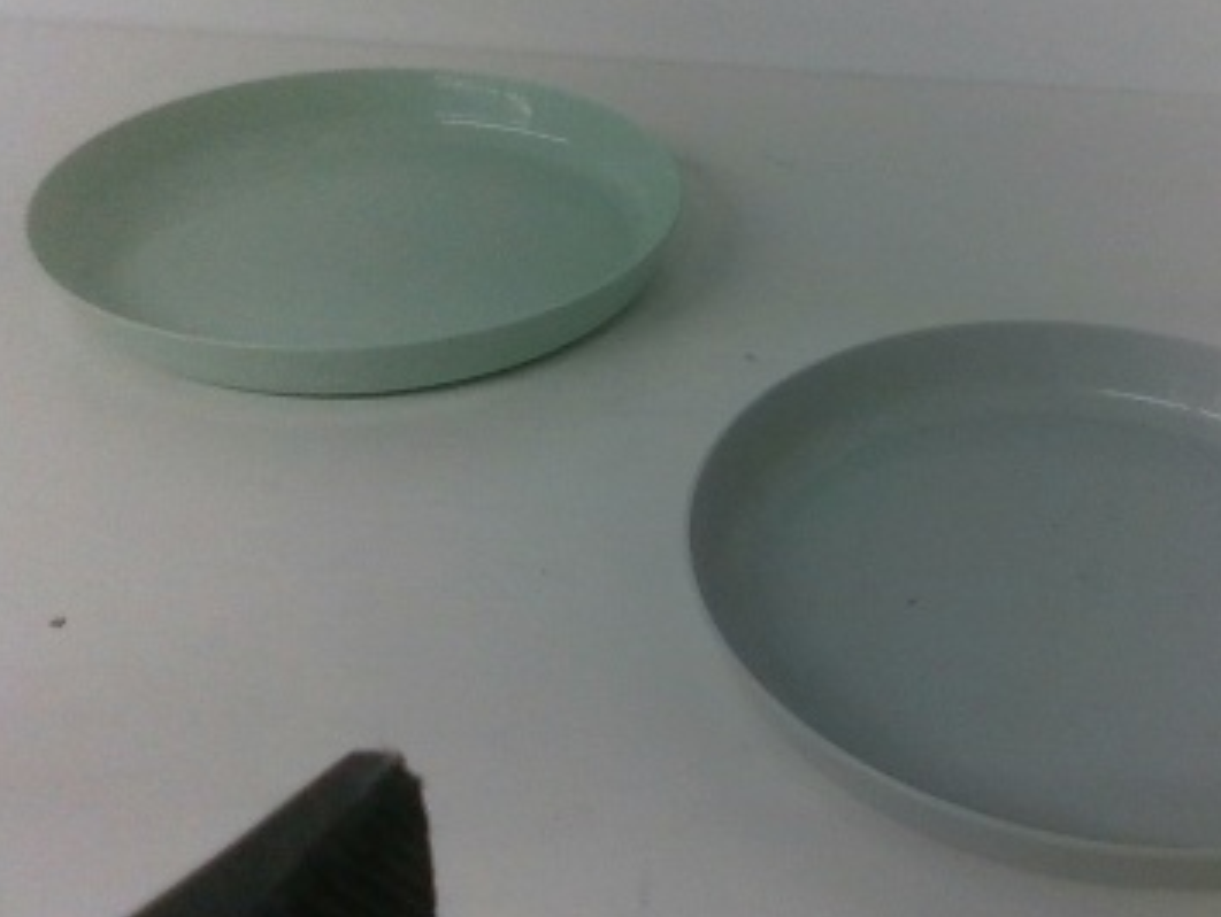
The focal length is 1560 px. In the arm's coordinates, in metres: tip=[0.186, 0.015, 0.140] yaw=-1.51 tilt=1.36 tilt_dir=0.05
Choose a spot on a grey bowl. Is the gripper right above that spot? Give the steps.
Grey bowl: at (1098, 563)
Spot straight below the gripper: below the picture
Error right in the picture ≈ 0.066 m
Error up in the picture ≈ 0.221 m
Picture right, in the arm's axes = (cos(yaw), sin(yaw)) = (cos(-1.51), sin(-1.51)) = (0.061, -0.998)
Picture up, in the arm's axes = (-sin(yaw), cos(yaw)) = (0.998, 0.061)
Move = error right × picture right + error up × picture up = 0.066 × (0.061, -0.998) + 0.221 × (0.998, 0.061) = (0.225, -0.052) m
Goal = tip + move = (0.186, 0.015) + (0.225, -0.052) = (0.411, -0.037) m
Length of the move = √(0.225² + (-0.052)²) = 0.231 m
Lined up (within 0.02 m)? 0.231 ≥ 0.02, so no
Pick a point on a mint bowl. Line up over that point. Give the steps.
Mint bowl: at (356, 218)
Spot straight below the gripper: below the picture
Error right in the picture ≈ -0.153 m
Error up in the picture ≈ 0.384 m
Picture right, in the arm's axes = (cos(yaw), sin(yaw)) = (cos(-1.51), sin(-1.51)) = (0.061, -0.998)
Picture up, in the arm's axes = (-sin(yaw), cos(yaw)) = (0.998, 0.061)
Move = error right × picture right + error up × picture up = -0.153 × (0.061, -0.998) + 0.384 × (0.998, 0.061) = (0.374, 0.176) m
Goal = tip + move = (0.186, 0.015) + (0.374, 0.176) = (0.560, 0.191) m
Length of the move = √(0.374² + 0.176²) = 0.413 m
Lined up already (within 0.02 m)? 0.413 ≥ 0.02, so no
